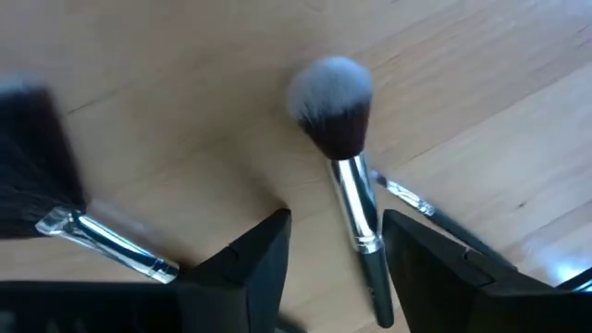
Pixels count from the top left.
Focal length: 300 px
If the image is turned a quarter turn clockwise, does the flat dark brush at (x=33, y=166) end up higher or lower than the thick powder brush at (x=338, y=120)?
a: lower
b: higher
b
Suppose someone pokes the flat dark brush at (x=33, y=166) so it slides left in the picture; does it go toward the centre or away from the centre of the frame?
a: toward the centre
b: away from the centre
b
